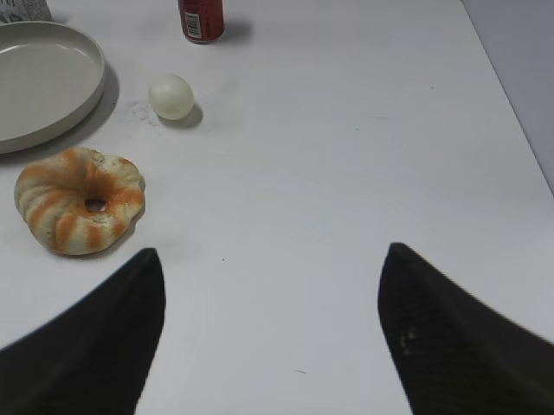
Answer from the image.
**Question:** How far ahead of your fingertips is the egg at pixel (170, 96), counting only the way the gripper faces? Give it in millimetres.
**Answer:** 350 mm.

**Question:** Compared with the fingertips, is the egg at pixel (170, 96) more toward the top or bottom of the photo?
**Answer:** Top.

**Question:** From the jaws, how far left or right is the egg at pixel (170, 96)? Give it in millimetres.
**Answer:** 102 mm left.

